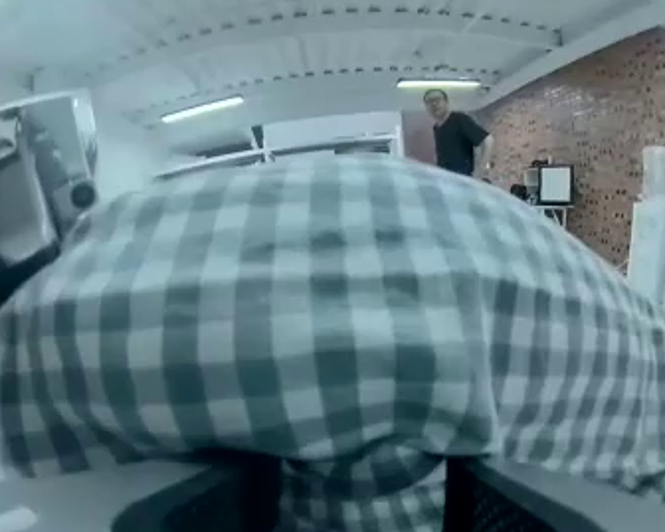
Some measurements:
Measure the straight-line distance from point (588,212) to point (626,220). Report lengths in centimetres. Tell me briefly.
From point (588,212) to point (626,220) it is 56.2 cm.
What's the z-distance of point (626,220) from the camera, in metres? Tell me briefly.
Relative to the camera, point (626,220) sits at a depth of 2.349 m.
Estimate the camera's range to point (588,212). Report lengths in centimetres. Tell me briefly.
Point (588,212) sits 288.9 cm from the camera.
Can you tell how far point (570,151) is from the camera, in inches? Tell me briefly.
Along the camera's viewing axis, point (570,151) is 121.2 in out.
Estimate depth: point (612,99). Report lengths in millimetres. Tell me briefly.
The distance between the lens and point (612,99) is 2304 mm.
